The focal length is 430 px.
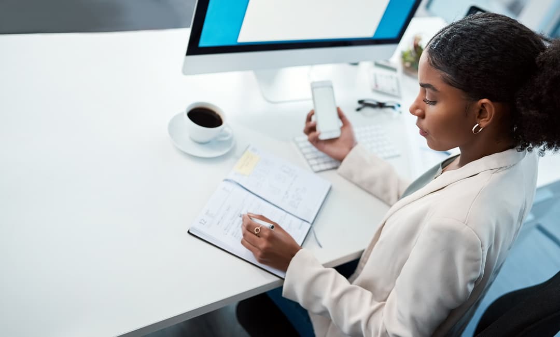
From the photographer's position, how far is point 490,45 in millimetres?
636

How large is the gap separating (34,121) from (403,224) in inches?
29.6

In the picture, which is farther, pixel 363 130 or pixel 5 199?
pixel 363 130

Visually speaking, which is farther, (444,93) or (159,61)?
(159,61)

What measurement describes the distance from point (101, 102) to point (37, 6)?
76 centimetres

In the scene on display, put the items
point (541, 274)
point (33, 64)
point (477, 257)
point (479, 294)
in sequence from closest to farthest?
point (477, 257)
point (479, 294)
point (33, 64)
point (541, 274)

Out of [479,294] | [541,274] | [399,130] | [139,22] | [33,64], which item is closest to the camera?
[479,294]

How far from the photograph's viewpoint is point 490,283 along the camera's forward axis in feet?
2.95

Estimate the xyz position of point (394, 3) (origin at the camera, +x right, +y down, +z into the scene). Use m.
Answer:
(0.30, -0.43, 1.12)

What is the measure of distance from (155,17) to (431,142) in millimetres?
1256

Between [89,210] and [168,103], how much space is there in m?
0.35

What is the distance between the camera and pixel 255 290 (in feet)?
2.48

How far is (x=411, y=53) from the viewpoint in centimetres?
141

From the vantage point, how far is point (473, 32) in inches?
25.9

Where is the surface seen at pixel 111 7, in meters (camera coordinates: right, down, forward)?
(-0.62, -0.59, 1.57)

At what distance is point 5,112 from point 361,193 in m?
0.77

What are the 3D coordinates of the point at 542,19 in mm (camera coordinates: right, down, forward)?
(1466, -828, 2391)

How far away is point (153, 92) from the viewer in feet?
3.41

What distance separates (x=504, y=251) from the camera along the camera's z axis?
0.78 meters

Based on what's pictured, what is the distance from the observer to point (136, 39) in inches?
45.8

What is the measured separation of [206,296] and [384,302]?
317mm

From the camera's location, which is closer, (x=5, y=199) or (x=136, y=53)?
(x=5, y=199)

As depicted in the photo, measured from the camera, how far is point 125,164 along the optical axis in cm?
86
